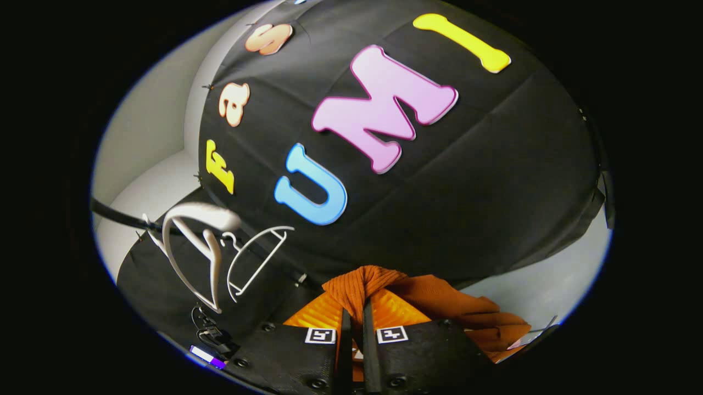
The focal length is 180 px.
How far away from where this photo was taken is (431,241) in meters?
0.586

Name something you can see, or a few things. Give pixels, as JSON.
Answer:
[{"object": "orange garment", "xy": [439, 308]}, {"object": "purple light", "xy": [207, 356]}]

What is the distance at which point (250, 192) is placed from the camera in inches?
30.27

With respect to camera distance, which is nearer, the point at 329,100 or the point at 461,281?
the point at 329,100

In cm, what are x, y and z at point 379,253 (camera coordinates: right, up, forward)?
(11.2, -24.7, 70.1)

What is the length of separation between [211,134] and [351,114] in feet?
2.681

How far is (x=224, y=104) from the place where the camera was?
0.527 m

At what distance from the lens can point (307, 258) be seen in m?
0.903

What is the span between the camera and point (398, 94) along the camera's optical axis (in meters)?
0.349

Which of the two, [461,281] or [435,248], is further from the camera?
[461,281]

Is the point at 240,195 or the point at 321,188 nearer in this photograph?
the point at 321,188

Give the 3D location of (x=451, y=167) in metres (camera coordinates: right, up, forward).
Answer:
(0.264, 0.106, 0.414)

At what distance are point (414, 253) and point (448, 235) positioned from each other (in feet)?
0.552

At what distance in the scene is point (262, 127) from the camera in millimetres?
541

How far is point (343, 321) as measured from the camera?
7.5cm

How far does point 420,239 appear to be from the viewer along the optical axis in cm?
59.7

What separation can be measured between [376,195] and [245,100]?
0.672 meters

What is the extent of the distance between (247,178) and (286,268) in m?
0.643
